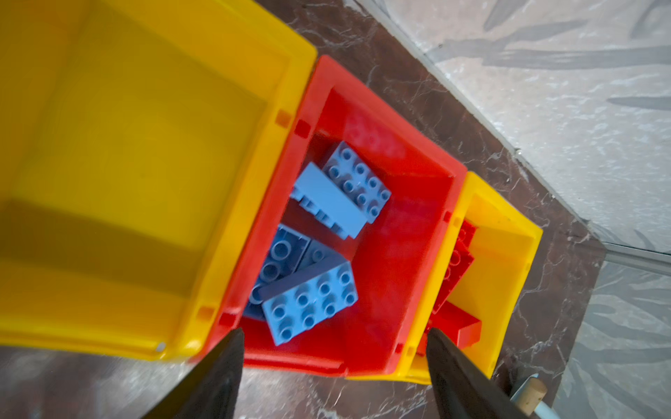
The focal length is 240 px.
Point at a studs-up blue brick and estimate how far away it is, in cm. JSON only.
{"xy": [304, 299], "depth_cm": 15.9}
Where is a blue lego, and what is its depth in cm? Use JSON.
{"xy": [320, 197], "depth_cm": 17.0}
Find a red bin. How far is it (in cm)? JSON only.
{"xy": [355, 344], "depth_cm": 18.5}
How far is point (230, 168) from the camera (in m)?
0.17
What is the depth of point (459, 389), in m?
0.07
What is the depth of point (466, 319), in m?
0.22
